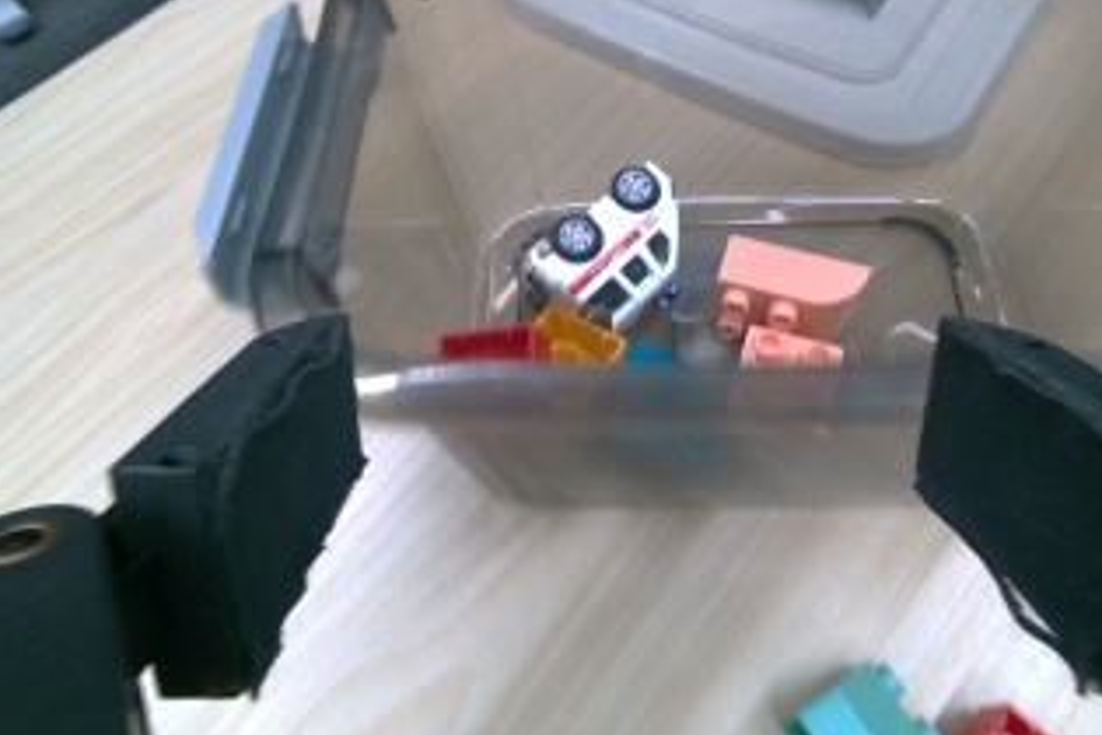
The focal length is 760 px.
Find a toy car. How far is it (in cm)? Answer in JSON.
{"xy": [596, 264], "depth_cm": 25.4}
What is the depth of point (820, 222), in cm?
30.5
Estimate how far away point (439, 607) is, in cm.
24.5
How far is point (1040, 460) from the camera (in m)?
0.077
